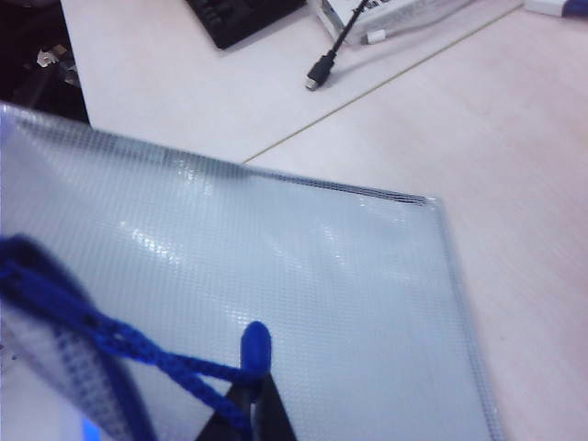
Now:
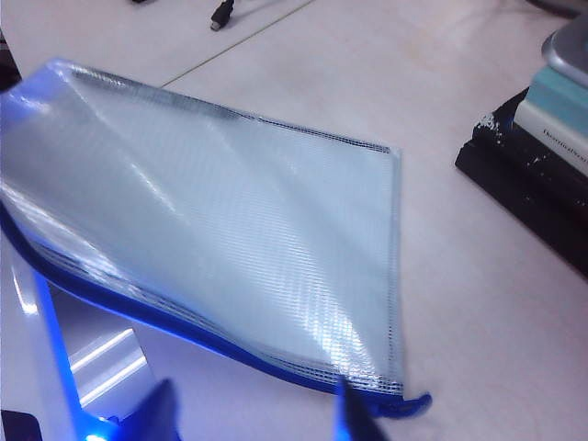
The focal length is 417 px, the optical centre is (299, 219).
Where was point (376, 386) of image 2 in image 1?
out of view
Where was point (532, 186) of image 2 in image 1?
out of view
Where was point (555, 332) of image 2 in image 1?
out of view
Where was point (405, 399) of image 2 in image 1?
out of view
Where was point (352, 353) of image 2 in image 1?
out of view
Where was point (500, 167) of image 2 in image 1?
out of view
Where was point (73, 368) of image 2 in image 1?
out of view
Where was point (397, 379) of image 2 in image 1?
out of view
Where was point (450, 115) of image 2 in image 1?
out of view
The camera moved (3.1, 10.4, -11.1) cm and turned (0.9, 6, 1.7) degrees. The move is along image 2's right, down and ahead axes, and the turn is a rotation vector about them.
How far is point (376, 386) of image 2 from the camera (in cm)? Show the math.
Match in image 1: out of view, so can't triangulate
Depth ≈ 30.9 cm
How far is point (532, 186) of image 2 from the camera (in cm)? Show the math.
Match in image 1: out of view, so can't triangulate
Depth ≈ 33.3 cm
